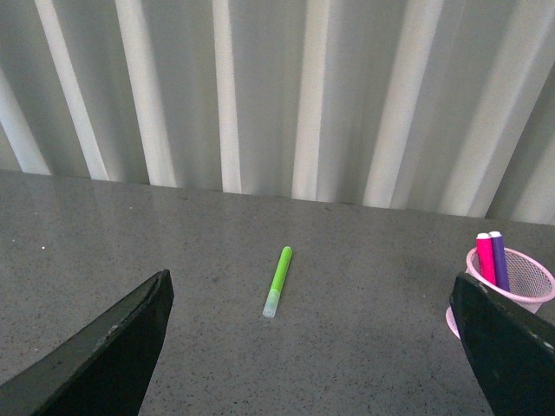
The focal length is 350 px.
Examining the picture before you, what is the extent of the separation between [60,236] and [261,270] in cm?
34.1

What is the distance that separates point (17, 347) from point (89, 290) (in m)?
0.10

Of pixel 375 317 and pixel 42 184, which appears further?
pixel 42 184

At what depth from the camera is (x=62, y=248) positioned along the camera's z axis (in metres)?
0.54

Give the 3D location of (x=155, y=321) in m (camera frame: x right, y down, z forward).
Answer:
(-0.031, 0.028, 0.088)

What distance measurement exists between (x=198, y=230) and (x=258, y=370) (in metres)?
0.28

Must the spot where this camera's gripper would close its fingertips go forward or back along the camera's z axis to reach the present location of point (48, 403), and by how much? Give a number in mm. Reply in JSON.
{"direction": "back", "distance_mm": 46}

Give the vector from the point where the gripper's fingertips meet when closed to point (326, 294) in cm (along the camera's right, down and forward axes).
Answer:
(5.8, 9.0, 37.5)

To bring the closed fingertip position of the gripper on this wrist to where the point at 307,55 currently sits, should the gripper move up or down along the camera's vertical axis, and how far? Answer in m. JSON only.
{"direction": "up", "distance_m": 0.272}

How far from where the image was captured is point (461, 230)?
62.5cm

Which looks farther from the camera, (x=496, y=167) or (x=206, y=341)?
(x=496, y=167)

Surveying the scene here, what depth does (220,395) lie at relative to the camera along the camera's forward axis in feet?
1.14

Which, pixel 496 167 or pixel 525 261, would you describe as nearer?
pixel 525 261

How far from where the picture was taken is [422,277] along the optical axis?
513 millimetres

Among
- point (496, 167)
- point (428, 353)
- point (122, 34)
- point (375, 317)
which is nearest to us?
point (428, 353)

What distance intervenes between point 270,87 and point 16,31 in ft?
1.49

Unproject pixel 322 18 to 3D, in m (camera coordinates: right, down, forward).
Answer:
(0.065, -0.285, 0.504)

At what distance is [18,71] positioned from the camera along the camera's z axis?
63.5 cm

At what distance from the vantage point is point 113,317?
0.08 m

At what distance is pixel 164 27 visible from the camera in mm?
563

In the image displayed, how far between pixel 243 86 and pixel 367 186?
0.30m

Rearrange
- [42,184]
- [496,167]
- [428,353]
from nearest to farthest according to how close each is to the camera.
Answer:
[428,353]
[496,167]
[42,184]

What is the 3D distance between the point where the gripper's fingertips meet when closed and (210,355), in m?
0.33

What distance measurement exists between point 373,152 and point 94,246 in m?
0.51

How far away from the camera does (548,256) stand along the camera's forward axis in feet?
1.87

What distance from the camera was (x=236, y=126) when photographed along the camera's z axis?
617 millimetres

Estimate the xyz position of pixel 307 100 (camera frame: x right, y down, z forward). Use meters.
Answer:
(0.051, -0.193, 0.590)
